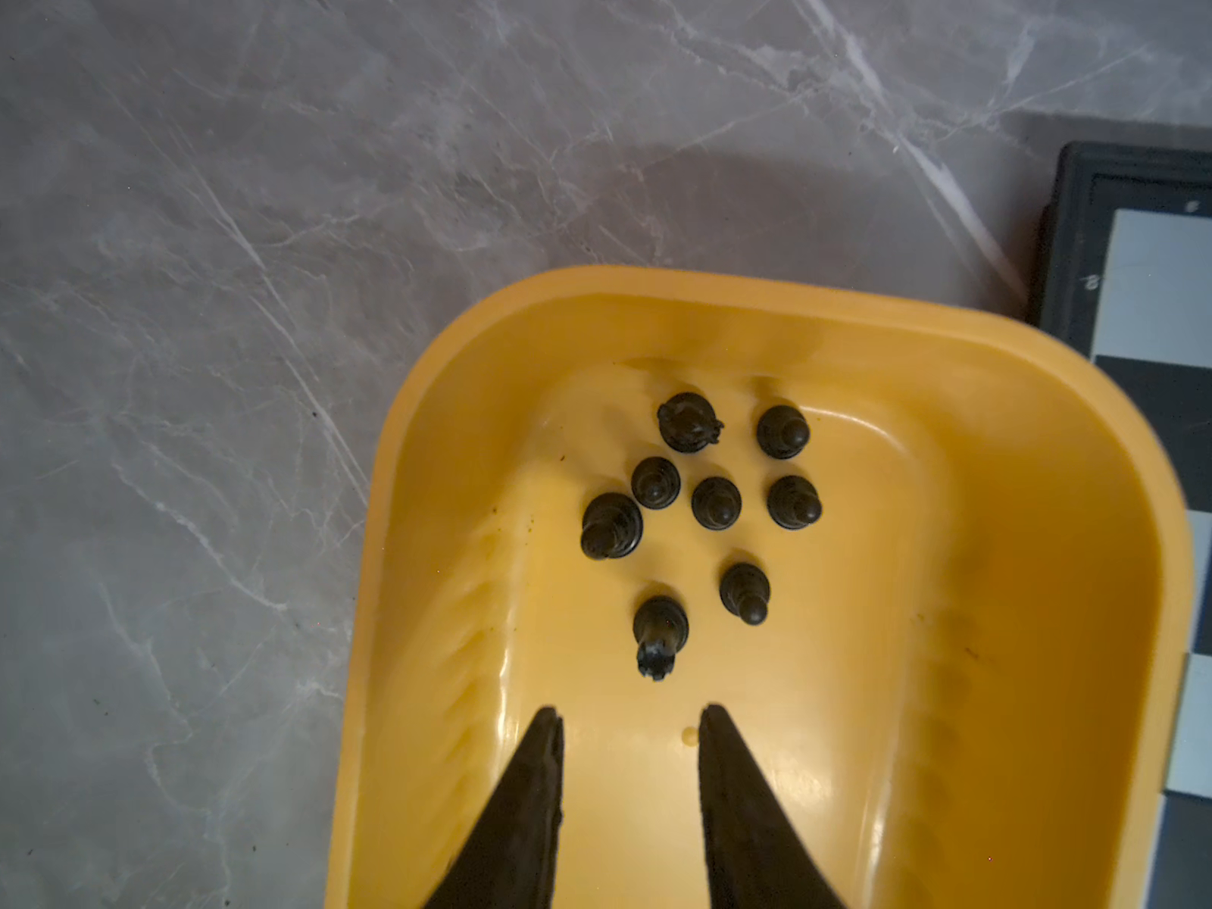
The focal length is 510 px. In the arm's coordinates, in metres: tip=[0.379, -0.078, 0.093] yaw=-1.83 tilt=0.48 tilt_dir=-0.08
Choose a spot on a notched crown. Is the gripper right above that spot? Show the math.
Notched crown: at (661, 633)
Where the gripper would land: (647, 624)
Error right in the picture ≈ 0.005 m
Error up in the picture ≈ -0.002 m
Picture right, in the arm's axes = (cos(yaw), sin(yaw)) = (cos(-1.83), sin(-1.83)) = (-0.256, -0.967)
Picture up, in the arm's axes = (-sin(yaw), cos(yaw)) = (0.967, -0.256)
Move = error right × picture right + error up × picture up = 0.005 × (-0.256, -0.967) + (-0.002) × (0.967, -0.256) = (-0.003, -0.004) m
New position = tip + move = (0.379, -0.078) + (-0.003, -0.004) = (0.376, -0.082) m
Distance to move = √((-0.003)² + (-0.004)²) = 0.005 m
Lined up (within 0.02 m)? 0.005 < 0.02, so yes
